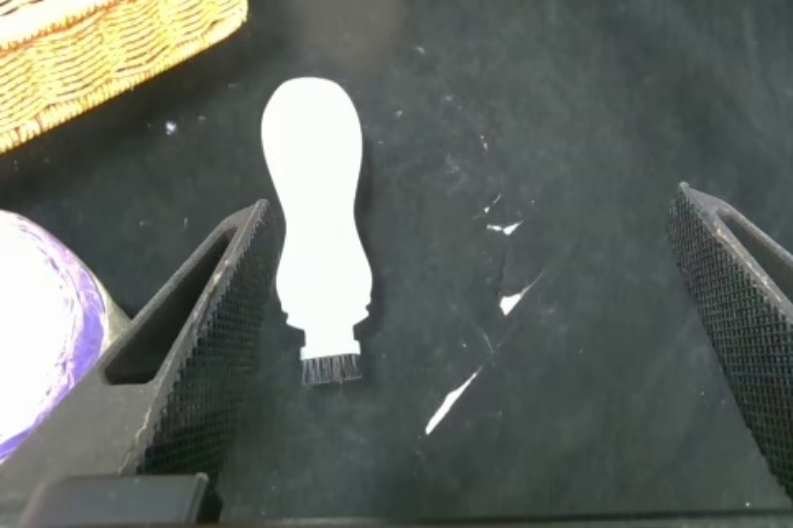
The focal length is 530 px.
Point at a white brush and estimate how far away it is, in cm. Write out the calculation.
Location: (310, 125)
Opposite edges: (305, 78), (336, 380)
Size in pixels = sqrt((336 - 305)^2 + (380 - 78)^2) = 304 px
Real size: about 14.8 cm
Distance = focal length * real size / size in pixels = 530 * 14.8 / 304 = 25.8 cm
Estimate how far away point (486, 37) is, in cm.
35.2
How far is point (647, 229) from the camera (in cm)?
34.4
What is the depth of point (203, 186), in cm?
25.9
